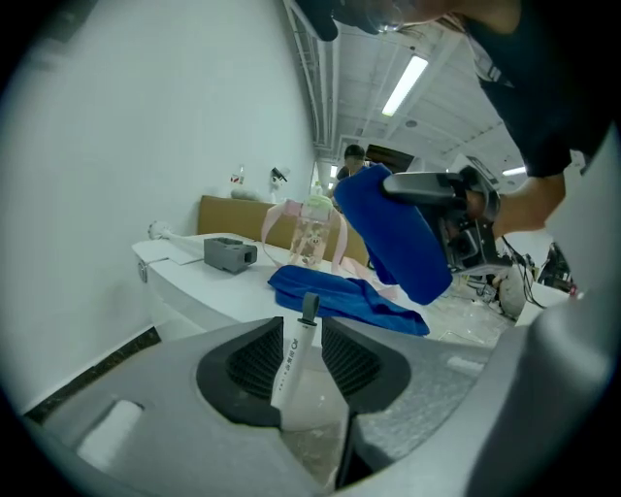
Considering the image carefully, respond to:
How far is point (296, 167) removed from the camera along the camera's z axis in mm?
2287

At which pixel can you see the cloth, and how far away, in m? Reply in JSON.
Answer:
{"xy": [399, 237], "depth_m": 0.139}

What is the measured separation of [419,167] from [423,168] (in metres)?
0.108

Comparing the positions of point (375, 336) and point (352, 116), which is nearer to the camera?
point (375, 336)

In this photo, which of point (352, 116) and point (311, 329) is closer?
point (311, 329)

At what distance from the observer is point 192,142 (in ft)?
1.576

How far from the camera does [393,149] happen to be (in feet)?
9.427

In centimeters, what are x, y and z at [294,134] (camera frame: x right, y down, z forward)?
(-18.1, -159.8, 181.7)

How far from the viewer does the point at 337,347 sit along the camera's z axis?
86 millimetres

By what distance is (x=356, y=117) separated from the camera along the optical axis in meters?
2.410

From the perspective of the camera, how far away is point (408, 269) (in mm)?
137

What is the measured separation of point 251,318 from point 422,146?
450.4 centimetres

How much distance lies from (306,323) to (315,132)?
148.06 inches

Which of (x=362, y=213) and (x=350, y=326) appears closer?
(x=350, y=326)

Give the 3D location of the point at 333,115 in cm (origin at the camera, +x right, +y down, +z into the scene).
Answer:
(46.4, -231.3, 207.6)

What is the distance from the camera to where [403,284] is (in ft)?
0.475

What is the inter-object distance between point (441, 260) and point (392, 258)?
0.060 m

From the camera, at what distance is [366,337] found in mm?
72
